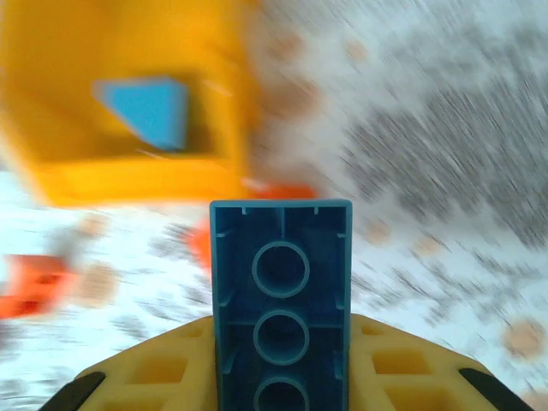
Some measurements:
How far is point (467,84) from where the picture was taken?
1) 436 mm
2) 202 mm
2
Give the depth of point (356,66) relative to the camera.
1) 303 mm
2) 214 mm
2
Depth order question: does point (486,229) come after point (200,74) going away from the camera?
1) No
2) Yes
1
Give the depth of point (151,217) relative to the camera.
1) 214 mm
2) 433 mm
1
